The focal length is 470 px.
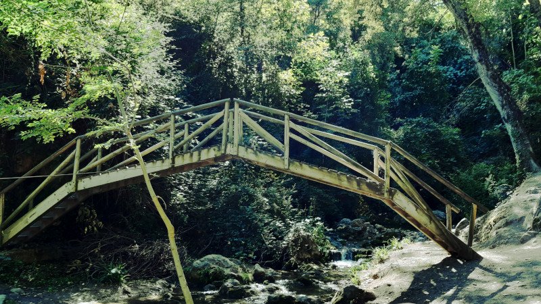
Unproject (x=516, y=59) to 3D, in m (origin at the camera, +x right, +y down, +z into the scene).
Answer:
(12.29, -4.61, 23.58)

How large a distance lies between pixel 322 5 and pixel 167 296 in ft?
97.7

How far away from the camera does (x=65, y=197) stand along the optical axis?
10.7 meters

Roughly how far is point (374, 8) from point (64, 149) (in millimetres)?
12820

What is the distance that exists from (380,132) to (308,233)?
11842mm

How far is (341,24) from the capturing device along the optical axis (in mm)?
31438

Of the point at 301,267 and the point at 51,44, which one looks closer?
the point at 51,44

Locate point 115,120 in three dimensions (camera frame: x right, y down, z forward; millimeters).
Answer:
(-4280, -867, 13008)

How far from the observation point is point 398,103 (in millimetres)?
28656

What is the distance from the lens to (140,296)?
407 inches

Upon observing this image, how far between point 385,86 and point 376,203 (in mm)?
8176

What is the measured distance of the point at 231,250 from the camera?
14.3m

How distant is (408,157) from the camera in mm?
9477

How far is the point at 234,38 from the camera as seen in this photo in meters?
21.8

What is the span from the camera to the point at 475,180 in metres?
17.8

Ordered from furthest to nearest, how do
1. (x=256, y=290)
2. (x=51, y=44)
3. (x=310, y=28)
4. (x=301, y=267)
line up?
1. (x=310, y=28)
2. (x=301, y=267)
3. (x=256, y=290)
4. (x=51, y=44)

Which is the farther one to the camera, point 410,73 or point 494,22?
point 410,73

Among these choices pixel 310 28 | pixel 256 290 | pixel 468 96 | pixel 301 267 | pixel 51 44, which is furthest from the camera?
pixel 310 28

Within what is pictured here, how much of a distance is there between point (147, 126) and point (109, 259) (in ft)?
13.8

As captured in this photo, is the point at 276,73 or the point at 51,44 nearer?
the point at 51,44

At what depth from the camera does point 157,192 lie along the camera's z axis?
45.1 feet

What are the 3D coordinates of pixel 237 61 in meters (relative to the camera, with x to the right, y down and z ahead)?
(-1.51, -4.08, 21.31)

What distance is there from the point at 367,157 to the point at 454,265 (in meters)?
15.0
